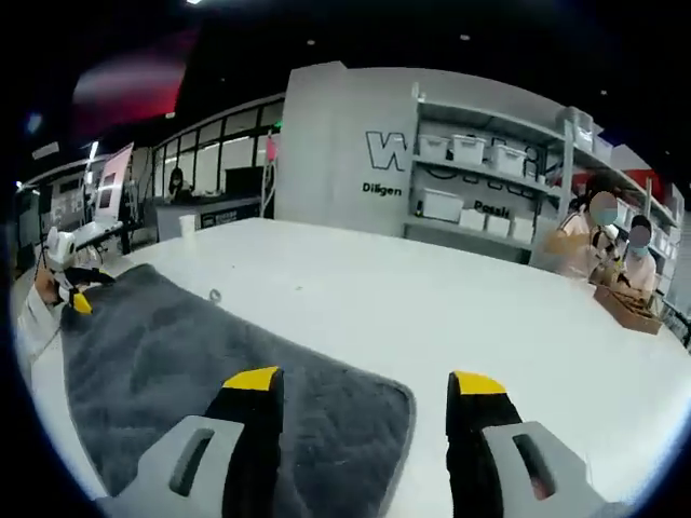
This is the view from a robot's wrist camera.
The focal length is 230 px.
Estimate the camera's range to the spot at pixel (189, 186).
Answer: 259.9 centimeters.
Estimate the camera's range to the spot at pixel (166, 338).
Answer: 23.2 centimeters.
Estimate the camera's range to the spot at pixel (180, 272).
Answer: 43.8 centimeters.
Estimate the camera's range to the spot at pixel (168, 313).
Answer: 28.4 centimeters.
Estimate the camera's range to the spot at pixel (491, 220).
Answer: 190.9 centimeters.
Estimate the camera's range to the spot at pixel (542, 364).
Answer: 25.5 centimeters.
